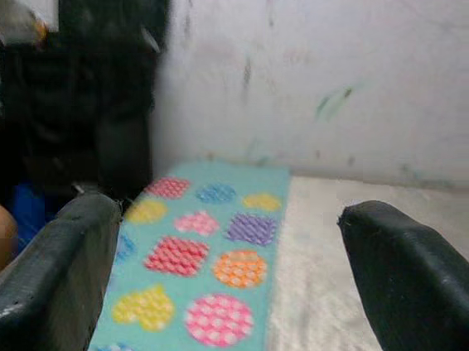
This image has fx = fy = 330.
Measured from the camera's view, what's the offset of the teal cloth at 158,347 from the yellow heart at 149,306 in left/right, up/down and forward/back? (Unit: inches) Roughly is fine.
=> right 1, down 2 and back 3
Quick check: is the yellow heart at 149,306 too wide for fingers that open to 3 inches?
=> Yes.
